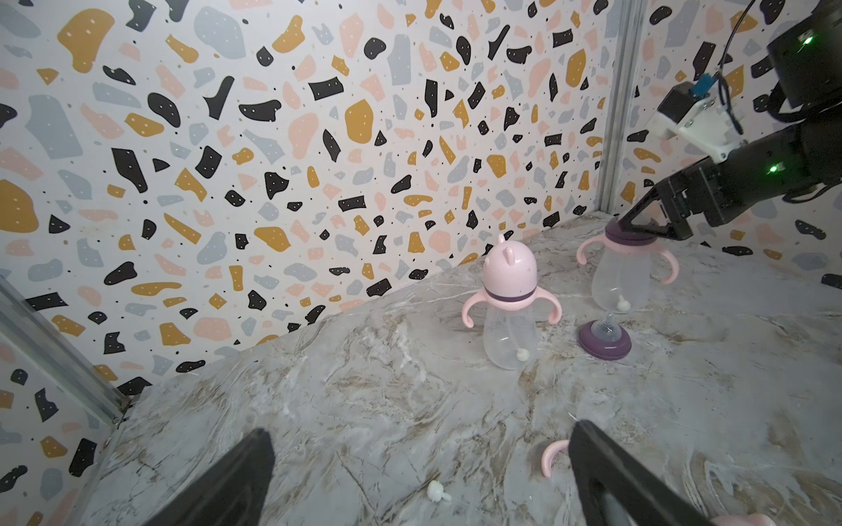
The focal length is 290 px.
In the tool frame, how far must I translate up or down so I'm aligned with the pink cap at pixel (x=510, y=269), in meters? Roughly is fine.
You'd move 0.07 m down.

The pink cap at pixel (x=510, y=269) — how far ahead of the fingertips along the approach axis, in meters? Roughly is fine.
About 0.26 m, forward only.

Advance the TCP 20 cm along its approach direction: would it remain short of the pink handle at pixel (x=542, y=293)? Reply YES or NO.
YES

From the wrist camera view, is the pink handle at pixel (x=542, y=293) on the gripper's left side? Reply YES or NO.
NO

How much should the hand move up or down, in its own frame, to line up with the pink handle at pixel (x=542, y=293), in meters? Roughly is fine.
Go 0.11 m down.

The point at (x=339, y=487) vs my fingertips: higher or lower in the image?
The point at (x=339, y=487) is lower in the image.

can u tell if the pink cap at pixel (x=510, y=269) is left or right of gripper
Should be right.

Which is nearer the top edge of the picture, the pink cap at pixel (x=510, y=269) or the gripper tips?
The pink cap at pixel (x=510, y=269) is closer to the top edge than the gripper tips.

